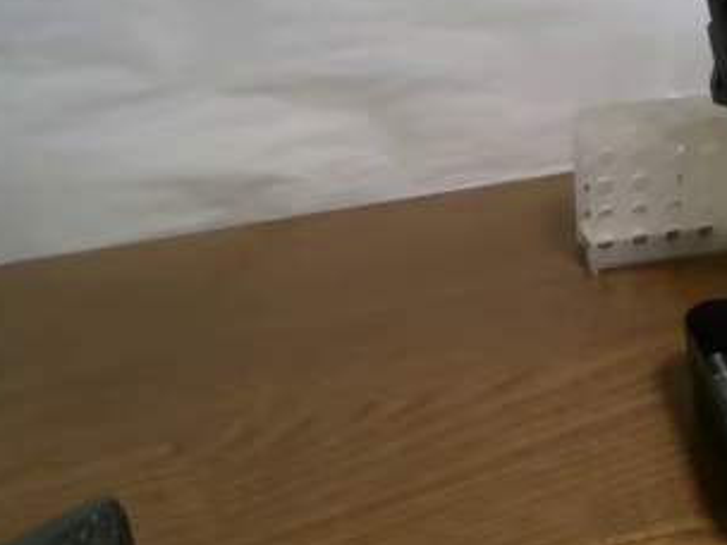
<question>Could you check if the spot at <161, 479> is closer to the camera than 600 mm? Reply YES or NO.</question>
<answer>YES</answer>
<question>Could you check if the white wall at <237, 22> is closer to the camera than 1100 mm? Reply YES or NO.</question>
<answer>YES</answer>
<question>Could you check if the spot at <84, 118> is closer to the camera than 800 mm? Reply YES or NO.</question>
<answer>YES</answer>
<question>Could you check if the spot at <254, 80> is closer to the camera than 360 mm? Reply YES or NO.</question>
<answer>NO</answer>
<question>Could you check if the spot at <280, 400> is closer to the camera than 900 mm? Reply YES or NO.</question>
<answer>YES</answer>
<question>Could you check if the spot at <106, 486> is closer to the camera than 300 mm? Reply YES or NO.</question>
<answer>NO</answer>
